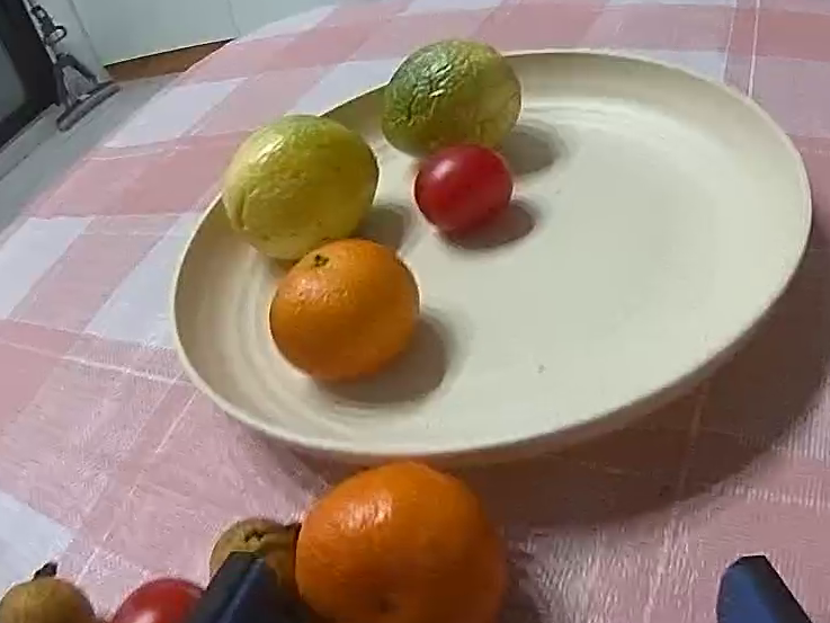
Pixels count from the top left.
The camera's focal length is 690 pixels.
Would the camera flash's light be stronger by the time it reached the green fruit seen at column 451, row 95 than at the loose orange seen at column 403, row 566?
=> no
Relative to the cream plate seen at column 634, row 245, is the camera's pointing error a rightward one?
=> no
If you convert top-origin pixel y to y-up coordinates using y' = height - y, which has the smaller y', the yellow fruit seen at column 302, row 185 or the loose orange seen at column 403, row 566?
=> the loose orange
Were the photo printed and hung upside down on a wall, which of the green fruit seen at column 451, row 95 or the loose orange seen at column 403, row 566 would be seen nearer the ceiling?
=> the loose orange
Suppose a coordinate system puts the green fruit seen at column 451, row 95 at a lower x than the yellow fruit seen at column 302, row 185. Toward which image side, left or right, does x increase?
=> left
After exchanging the positions of the yellow fruit seen at column 302, row 185 and the loose orange seen at column 403, row 566, would the camera see the loose orange seen at column 403, row 566 as the more distant of the two?
=> yes
